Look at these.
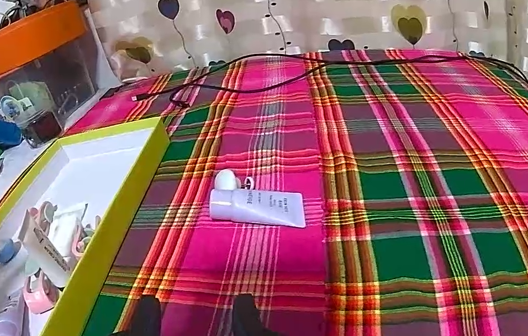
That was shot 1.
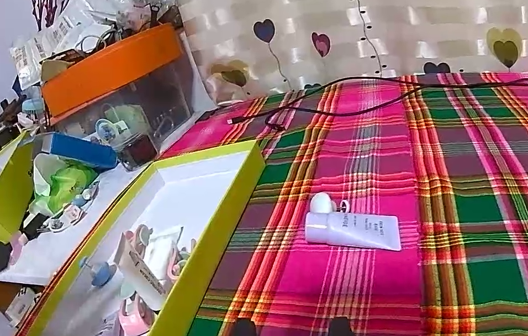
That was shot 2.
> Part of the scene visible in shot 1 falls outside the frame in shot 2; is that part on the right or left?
right
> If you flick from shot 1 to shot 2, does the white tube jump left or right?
right
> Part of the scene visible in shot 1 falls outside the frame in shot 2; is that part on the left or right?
right
